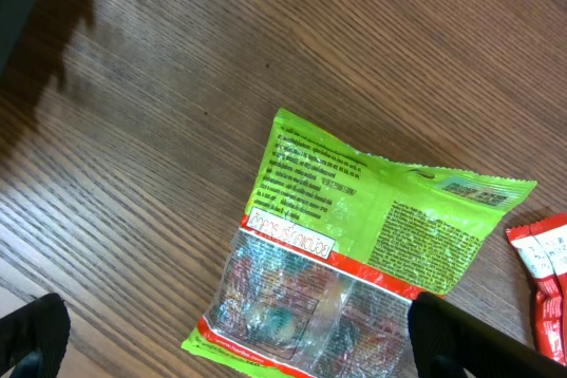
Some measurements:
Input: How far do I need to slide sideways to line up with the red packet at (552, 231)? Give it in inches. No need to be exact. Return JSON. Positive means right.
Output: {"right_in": 7}
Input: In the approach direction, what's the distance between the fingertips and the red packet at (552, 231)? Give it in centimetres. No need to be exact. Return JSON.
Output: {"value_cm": 10}
